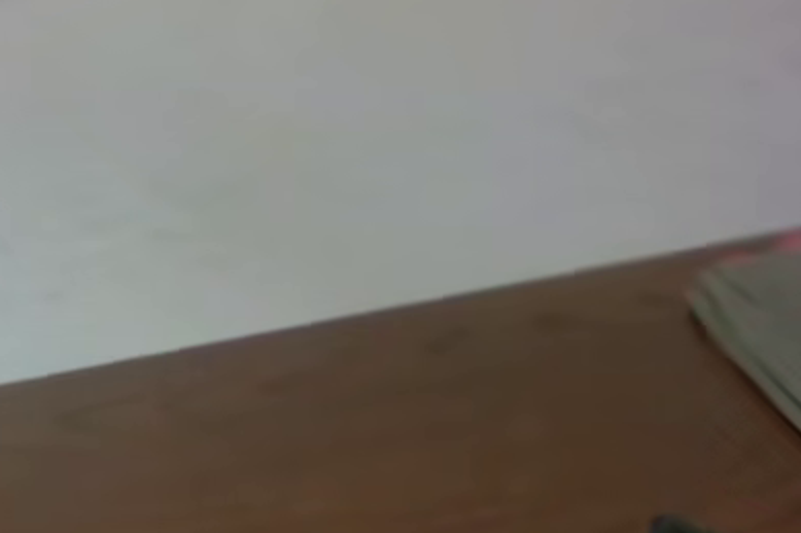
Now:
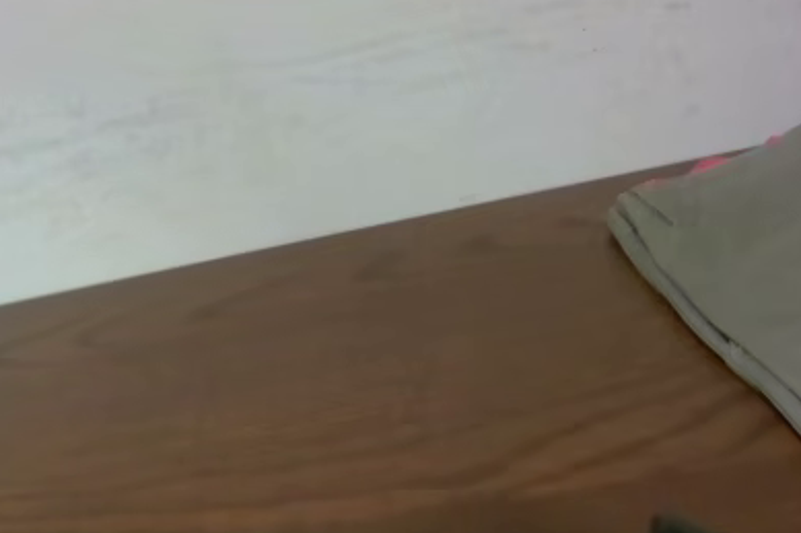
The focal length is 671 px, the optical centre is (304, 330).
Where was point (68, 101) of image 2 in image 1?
[157, 181]
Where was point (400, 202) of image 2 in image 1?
[472, 275]
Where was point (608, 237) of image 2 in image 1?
[688, 314]
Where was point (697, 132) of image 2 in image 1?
[778, 206]
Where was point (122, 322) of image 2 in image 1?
[199, 388]
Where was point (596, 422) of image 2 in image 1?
[683, 510]
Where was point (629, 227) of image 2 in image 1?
[711, 305]
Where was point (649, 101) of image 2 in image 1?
[727, 176]
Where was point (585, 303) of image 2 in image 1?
[666, 382]
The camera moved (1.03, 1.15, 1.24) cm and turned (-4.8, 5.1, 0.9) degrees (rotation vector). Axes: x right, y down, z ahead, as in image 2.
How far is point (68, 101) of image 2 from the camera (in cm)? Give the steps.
Same point in image 1: (157, 181)
Lens distortion: small
Corrected for the turn = (157, 181) rotated by (4.8, -5.1, -0.9) degrees = (86, 119)
Parallax in x = 86 - 68 = 18 px
Pixels from centre = 86 - 304 = -218 px
Depth = (focal length × move right - pixels from centre × move ahead) / parallax = (671 × 1.03 - (-218) × 1.24) / 18 = (691.13 - (-270.32)) / 18 = 961.45 / 18 = 53.4 cm
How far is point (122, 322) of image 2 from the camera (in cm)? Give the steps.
Same point in image 1: (199, 388)
Lens distortion: small
Corrected for the turn = (199, 388) rotated by (4.8, -5.1, -0.9) degrees = (138, 334)
Parallax in x = 138 - 122 = 16 px
Pixels from centre = 138 - 304 = -166 px
Depth = (focal length × move right - pixels from centre × move ahead) / parallax = (671 × 1.03 - (-166) × 1.24) / 16 = (691.13 - (-205.84)) / 16 = 896.97 / 16 = 56.1 cm
